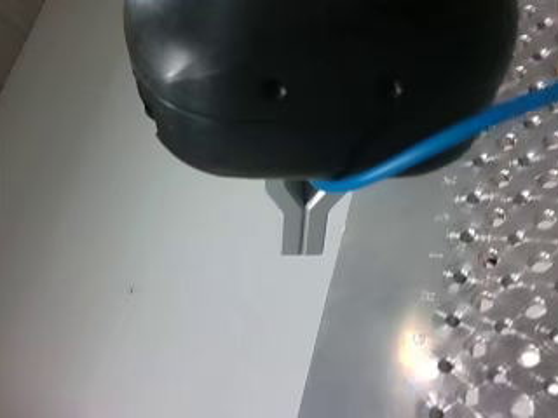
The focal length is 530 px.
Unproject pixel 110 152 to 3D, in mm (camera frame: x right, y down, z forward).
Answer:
(-534, -180, 1673)

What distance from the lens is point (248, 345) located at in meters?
1.111

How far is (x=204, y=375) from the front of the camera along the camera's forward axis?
3.704 feet

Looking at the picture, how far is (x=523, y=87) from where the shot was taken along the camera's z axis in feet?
0.879

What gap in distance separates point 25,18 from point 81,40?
44.3cm

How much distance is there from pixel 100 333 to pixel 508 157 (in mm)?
1268

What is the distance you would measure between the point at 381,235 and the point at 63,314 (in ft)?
4.475

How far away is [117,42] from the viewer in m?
1.981

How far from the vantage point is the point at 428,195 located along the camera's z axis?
266 mm

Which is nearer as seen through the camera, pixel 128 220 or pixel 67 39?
pixel 128 220

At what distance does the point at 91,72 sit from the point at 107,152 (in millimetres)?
459

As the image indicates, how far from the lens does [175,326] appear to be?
122.8 cm

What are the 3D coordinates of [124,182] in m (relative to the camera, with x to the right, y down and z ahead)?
(-0.460, -0.081, 1.570)

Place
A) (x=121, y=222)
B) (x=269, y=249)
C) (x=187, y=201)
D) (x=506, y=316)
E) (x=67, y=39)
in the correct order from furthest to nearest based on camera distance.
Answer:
(x=67, y=39) > (x=121, y=222) > (x=187, y=201) > (x=269, y=249) > (x=506, y=316)

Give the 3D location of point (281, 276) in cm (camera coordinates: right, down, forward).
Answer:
(0.6, 14.6, 114.9)

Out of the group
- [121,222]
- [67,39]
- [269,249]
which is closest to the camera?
[269,249]

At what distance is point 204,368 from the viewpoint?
113.8 cm

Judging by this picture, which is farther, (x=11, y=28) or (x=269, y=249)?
(x=11, y=28)

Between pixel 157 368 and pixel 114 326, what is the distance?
20.0 centimetres

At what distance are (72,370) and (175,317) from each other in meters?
0.332

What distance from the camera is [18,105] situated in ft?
7.027

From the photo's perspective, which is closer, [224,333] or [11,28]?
[224,333]

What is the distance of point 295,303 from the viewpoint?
110.1 centimetres
